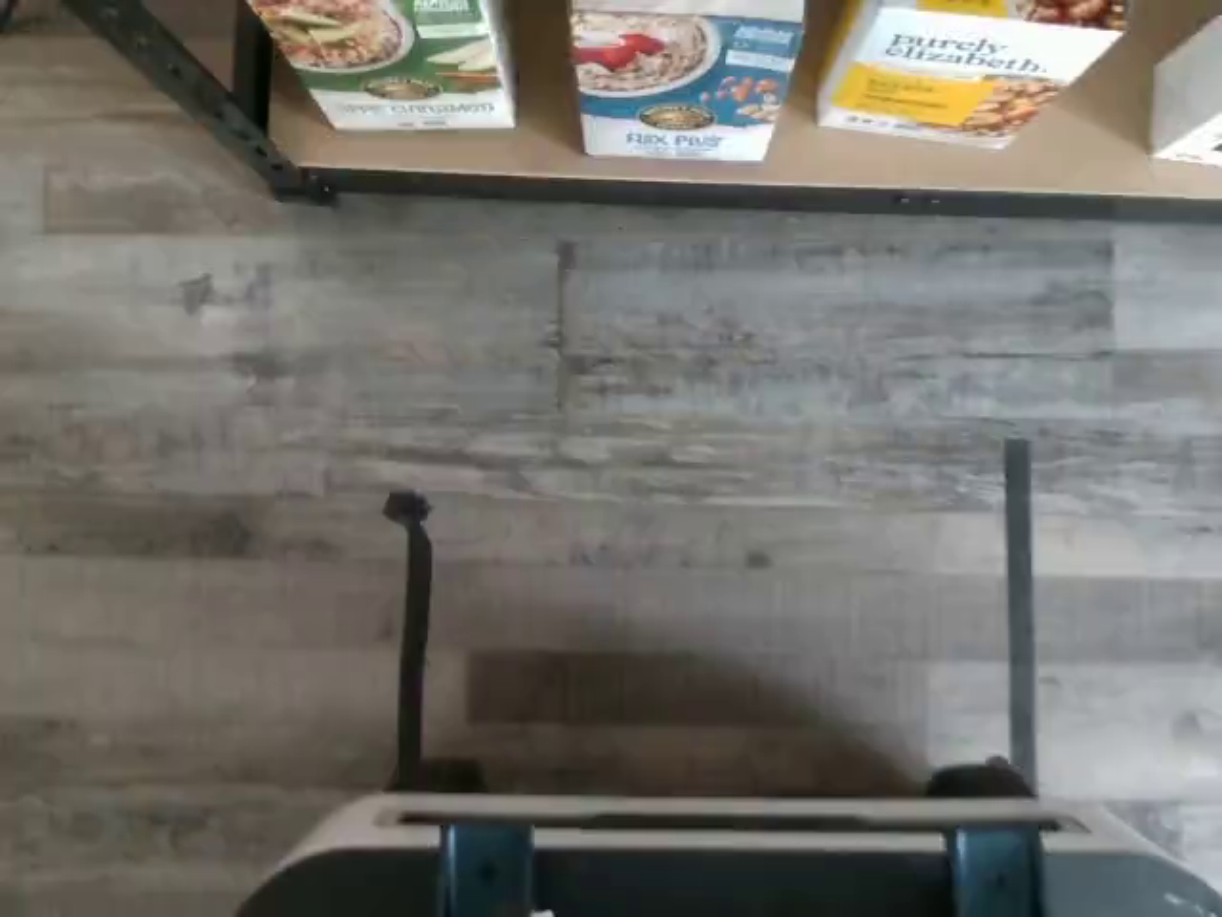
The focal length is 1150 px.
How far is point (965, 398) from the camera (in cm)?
88.1
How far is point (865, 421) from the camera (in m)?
0.88
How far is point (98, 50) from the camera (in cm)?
90.3
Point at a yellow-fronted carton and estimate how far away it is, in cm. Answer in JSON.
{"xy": [965, 65], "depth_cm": 67.0}
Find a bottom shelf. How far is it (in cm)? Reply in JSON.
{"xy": [571, 186], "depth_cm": 84.0}
